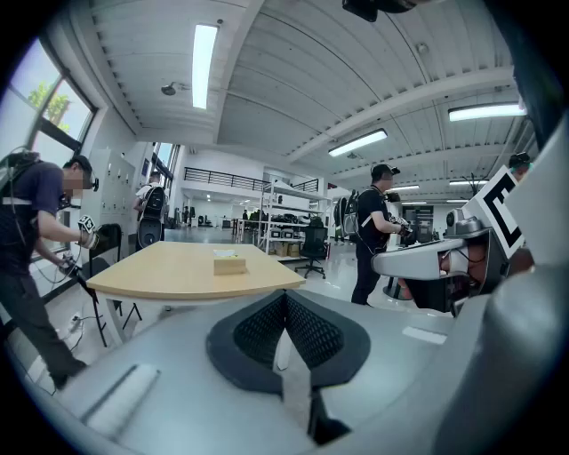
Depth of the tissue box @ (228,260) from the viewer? 0.62 m
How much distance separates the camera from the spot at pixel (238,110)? 1.74 m
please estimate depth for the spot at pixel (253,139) 2.65 m
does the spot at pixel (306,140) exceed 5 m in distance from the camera no
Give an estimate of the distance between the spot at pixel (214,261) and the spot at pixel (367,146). 3.35 m
